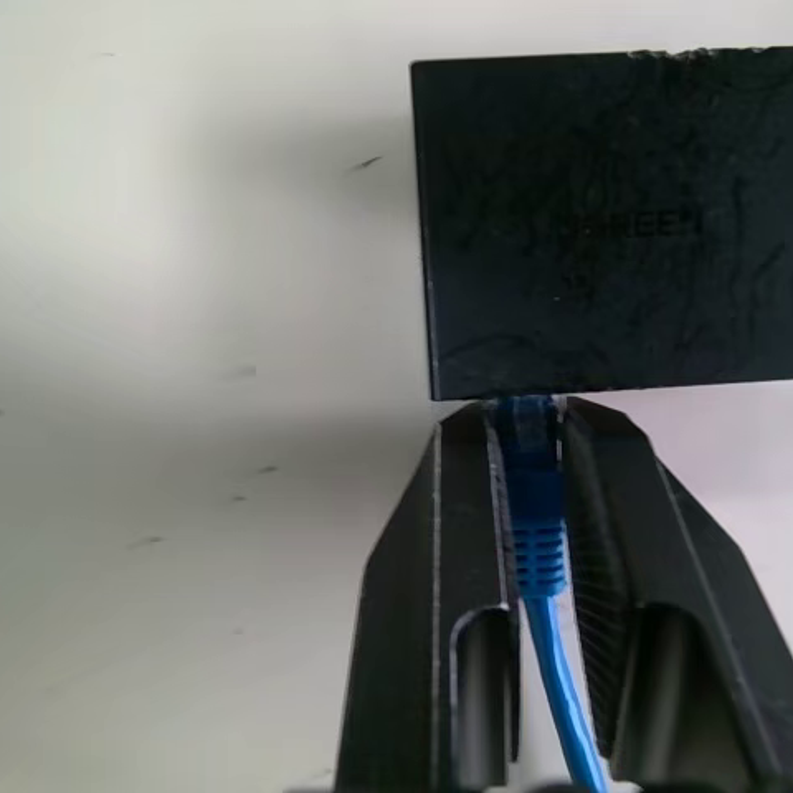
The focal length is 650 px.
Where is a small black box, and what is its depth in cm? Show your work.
Pixel: (623, 205)
Opposite edges: (618, 56), (633, 387)
Apparent span = √((633 - 618)² + (387 - 56)²) = 331 px
Physical span ≈ 3.9 cm
Distance from the camera = focal length × physical span / apparent span = 650 × 3.9 / 331 = 7.7 cm
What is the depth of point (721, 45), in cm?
9.6
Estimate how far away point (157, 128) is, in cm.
9.6
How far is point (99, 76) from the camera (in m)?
0.095
